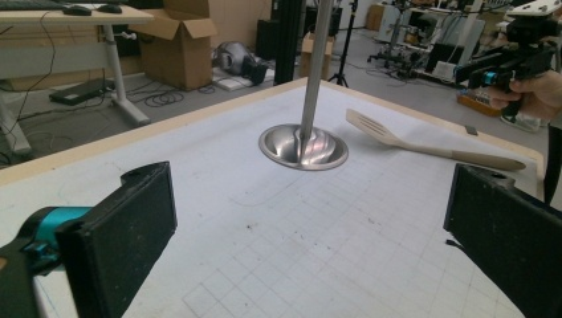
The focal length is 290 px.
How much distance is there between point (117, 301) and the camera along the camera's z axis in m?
0.06

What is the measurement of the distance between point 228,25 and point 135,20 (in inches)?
64.25

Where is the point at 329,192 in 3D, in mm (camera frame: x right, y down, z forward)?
(64, 45, 386)

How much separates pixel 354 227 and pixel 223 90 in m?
2.08

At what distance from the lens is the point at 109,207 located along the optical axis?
0.06 m

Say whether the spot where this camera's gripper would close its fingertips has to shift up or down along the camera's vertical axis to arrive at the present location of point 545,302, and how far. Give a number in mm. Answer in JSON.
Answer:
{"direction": "down", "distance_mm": 23}

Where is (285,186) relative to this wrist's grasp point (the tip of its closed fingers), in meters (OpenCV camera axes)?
(-0.004, 0.029, 0.275)

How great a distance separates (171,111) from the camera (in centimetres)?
184.8

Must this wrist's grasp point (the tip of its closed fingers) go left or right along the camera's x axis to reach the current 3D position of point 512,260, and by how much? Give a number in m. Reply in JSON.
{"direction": "right", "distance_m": 0.045}

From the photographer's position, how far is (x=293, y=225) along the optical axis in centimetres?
32.8

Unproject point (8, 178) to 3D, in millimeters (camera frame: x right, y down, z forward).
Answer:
(-328, 23, 344)

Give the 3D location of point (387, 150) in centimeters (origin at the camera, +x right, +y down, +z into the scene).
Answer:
(18.7, -1.5, 50.4)

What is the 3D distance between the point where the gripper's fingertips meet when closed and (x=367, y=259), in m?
0.22

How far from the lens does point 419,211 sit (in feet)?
1.23

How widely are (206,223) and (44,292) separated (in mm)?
144

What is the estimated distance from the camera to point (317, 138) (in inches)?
19.30

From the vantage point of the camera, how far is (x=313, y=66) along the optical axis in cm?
41.2

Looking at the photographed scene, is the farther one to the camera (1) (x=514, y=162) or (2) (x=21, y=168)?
(1) (x=514, y=162)

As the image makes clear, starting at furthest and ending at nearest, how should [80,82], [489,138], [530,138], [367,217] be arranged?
[530,138], [80,82], [489,138], [367,217]

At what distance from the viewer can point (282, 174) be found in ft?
1.35

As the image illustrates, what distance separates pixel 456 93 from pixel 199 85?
256.1cm

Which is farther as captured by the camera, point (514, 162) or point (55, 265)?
point (514, 162)

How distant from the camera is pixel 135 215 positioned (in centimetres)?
6.8

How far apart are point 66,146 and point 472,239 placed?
5.928 ft

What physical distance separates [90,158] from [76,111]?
1723 millimetres

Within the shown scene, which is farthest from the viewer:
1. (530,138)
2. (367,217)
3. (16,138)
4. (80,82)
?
(530,138)
